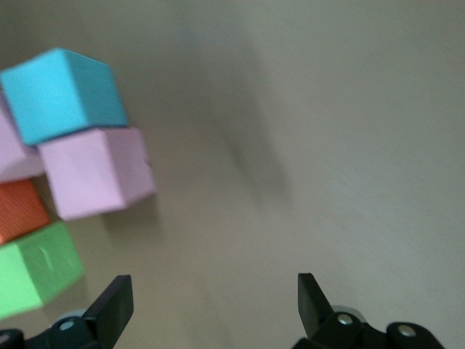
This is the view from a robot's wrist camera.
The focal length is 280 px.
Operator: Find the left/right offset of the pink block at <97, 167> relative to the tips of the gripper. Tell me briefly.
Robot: Maybe 3.7 inches to the left.
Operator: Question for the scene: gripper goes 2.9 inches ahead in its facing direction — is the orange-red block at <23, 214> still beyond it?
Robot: Yep.
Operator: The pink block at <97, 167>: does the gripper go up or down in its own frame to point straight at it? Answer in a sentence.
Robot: For pointing at the pink block at <97, 167>, the required vertical shift in the end effector's frame is up.
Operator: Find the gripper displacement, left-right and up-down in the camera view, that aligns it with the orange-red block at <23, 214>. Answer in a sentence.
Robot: Move the gripper 7.5 inches to the left and 0.4 inches up.
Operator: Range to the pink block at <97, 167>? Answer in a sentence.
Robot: Its depth is about 8.4 inches.
